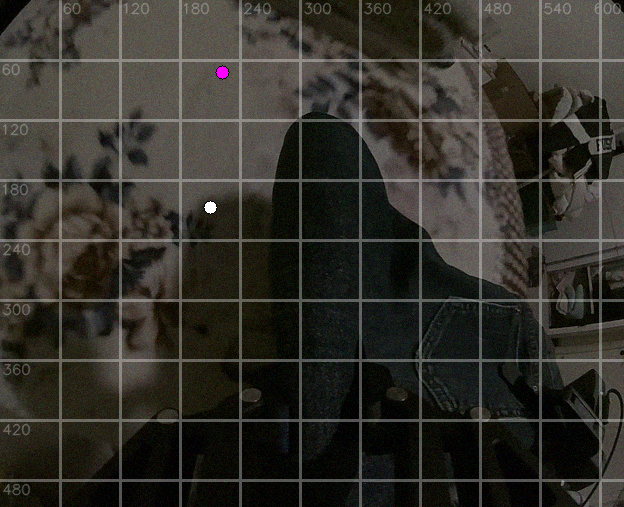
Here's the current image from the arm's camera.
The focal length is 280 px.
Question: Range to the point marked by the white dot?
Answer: 221mm

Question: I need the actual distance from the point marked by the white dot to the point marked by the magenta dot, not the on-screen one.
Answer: 142mm

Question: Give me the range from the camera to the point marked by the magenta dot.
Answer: 223mm

